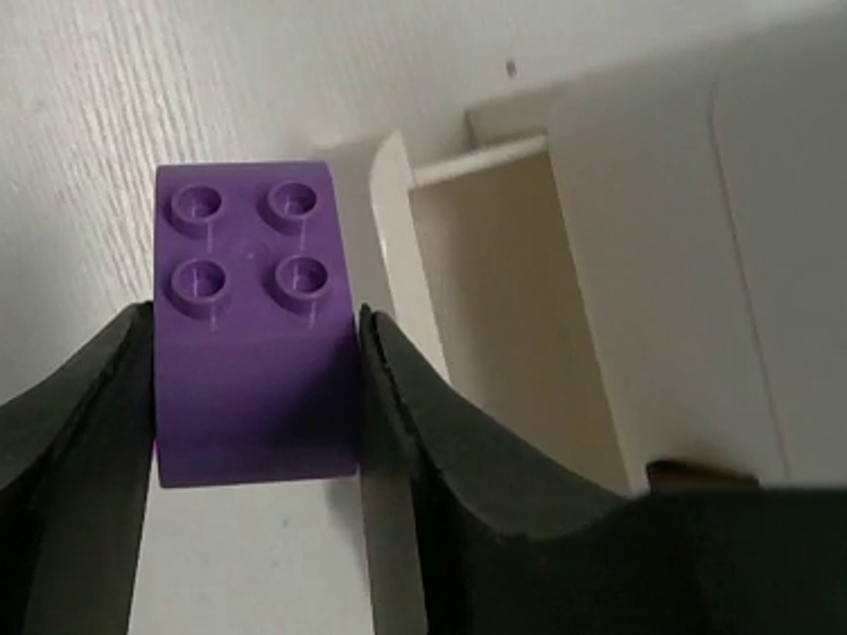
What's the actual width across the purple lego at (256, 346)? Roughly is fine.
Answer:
About 1in across.
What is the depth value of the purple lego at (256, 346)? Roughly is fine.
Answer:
I'd estimate 5in.
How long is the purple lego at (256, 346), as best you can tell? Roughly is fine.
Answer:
close to 2in
